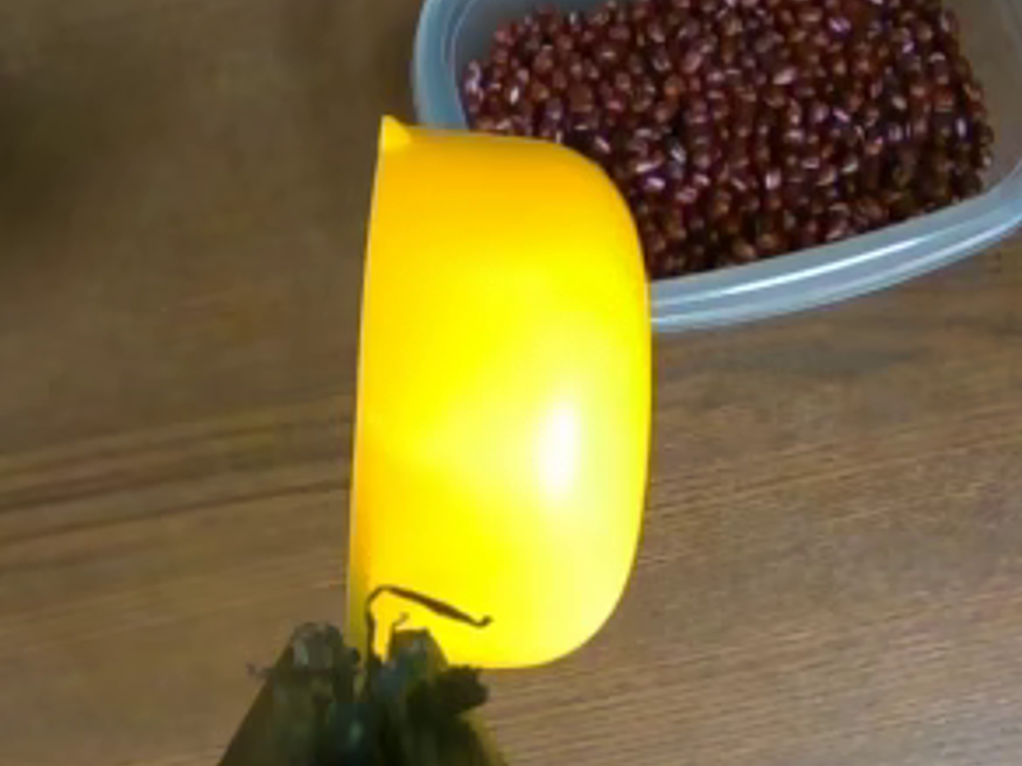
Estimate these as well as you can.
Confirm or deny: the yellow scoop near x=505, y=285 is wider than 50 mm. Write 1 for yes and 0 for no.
0
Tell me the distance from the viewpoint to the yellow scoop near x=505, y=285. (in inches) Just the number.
4.0
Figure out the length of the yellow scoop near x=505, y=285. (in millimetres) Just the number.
50
